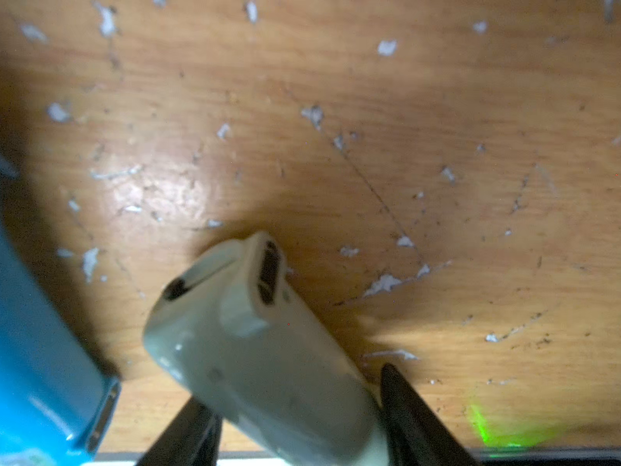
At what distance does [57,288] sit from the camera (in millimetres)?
81

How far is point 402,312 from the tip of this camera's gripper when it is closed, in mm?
44

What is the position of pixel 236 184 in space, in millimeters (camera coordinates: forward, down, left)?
(72, -13, 21)

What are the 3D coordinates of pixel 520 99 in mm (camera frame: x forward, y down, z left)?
(71, -32, -54)

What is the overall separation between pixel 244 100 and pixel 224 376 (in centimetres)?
6.2

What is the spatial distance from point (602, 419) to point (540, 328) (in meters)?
0.12

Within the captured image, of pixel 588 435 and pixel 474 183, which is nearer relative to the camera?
pixel 474 183

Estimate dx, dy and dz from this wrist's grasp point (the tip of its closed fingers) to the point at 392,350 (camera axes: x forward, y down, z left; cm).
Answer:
(2.2, -0.3, -3.7)

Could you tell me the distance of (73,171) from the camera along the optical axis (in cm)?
6.4

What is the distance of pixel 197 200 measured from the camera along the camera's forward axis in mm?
72

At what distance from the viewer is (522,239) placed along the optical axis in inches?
3.69

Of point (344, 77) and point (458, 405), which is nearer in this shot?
point (344, 77)

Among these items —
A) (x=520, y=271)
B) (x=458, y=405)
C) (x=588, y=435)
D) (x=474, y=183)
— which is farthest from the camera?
(x=588, y=435)

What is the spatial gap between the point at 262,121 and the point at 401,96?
0.115 feet

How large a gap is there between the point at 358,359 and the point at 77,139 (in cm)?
12.2

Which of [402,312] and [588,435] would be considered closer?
[402,312]

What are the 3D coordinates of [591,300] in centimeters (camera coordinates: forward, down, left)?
(11.3, 2.5, -11.3)

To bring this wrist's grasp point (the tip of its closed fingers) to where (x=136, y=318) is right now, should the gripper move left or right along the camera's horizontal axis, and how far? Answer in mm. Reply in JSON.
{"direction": "left", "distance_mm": 62}

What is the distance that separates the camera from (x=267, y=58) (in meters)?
0.06

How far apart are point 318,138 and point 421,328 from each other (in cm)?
8.5

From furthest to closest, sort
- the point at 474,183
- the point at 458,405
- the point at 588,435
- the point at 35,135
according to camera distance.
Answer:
the point at 588,435 → the point at 458,405 → the point at 474,183 → the point at 35,135

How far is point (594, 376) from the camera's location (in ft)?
0.47

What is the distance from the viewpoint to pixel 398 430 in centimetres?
8.6

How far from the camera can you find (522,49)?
0.213 feet

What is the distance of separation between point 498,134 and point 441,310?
0.06m

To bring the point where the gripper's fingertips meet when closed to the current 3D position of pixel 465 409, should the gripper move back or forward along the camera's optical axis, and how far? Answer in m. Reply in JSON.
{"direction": "forward", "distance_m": 0.054}

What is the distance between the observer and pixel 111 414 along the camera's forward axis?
9.8cm
